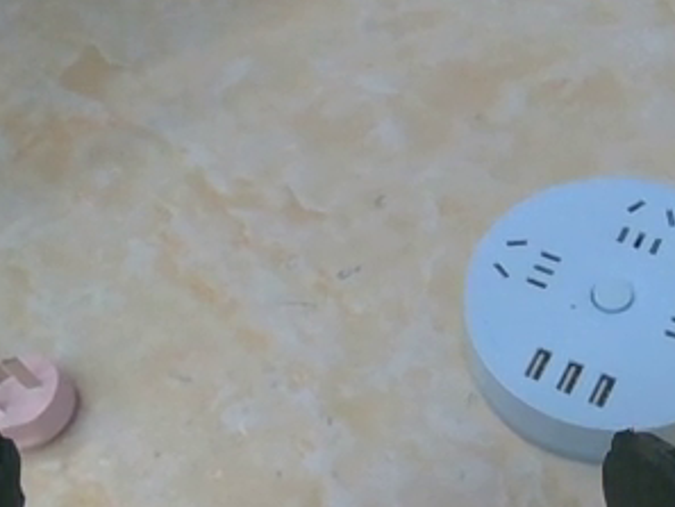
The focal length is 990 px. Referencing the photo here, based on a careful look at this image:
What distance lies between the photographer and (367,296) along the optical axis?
0.407m

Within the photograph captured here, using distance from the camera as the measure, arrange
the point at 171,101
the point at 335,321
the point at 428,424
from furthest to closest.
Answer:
the point at 171,101, the point at 335,321, the point at 428,424

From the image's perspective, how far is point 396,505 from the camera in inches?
13.96

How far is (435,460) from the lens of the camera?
362 millimetres

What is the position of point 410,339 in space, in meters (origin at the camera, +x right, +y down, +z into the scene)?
(0.029, 0.035, 0.392)

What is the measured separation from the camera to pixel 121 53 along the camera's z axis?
1.685ft

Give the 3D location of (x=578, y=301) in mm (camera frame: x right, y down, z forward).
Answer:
(88, 18, 357)

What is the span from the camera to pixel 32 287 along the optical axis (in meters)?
0.437

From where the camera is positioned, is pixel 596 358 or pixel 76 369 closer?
pixel 596 358

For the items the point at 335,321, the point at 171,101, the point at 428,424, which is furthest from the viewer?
the point at 171,101

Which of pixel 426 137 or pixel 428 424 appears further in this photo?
pixel 426 137

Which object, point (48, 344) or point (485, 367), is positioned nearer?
point (485, 367)

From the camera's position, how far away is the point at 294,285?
1.364 ft

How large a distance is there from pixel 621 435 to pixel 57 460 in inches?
11.45

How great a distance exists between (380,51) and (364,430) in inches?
7.87

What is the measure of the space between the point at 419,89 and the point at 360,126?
0.034 meters

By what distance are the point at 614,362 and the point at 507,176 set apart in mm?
116

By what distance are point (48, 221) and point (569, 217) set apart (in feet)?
0.774

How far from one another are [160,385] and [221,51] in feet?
0.612

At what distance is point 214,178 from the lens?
1.497 ft

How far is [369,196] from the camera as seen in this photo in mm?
436

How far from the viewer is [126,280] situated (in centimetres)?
43.1

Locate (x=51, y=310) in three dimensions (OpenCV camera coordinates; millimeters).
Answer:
(-125, 25, 429)
